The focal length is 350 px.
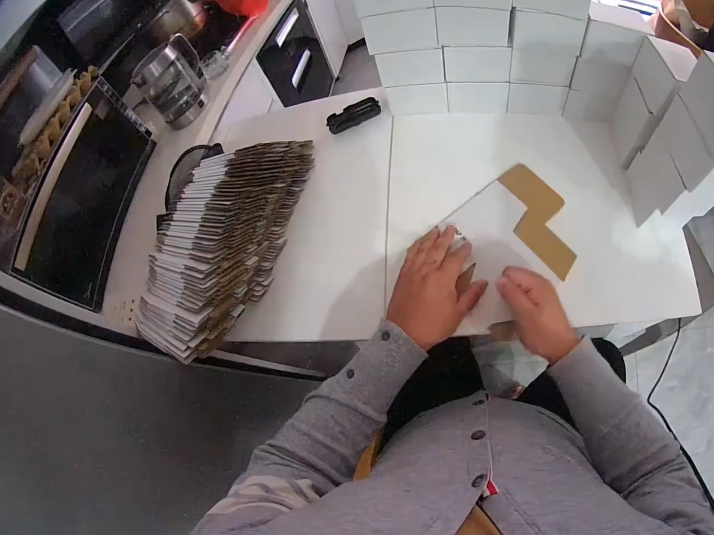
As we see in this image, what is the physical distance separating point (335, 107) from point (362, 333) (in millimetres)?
471

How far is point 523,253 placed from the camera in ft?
1.582

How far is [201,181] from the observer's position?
0.531 meters

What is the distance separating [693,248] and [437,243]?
0.842 metres

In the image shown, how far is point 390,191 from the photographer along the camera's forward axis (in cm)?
59.0

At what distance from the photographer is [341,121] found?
663 millimetres

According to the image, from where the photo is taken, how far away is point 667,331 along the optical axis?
0.606 meters

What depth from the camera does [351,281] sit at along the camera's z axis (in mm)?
550

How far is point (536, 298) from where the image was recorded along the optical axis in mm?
368

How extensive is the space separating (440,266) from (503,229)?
13.0 centimetres

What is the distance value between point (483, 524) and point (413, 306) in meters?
0.283

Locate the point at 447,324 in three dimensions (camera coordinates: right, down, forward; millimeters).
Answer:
(120, 76, 447)

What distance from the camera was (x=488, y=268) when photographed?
0.486 meters

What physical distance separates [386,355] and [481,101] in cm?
51.6

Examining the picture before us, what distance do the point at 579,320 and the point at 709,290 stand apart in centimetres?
60.9

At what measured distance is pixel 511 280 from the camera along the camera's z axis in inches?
15.54

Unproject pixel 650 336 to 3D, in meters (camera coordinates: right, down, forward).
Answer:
(0.786, 0.187, 0.673)

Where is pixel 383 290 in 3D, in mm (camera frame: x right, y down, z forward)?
(41, 36, 530)
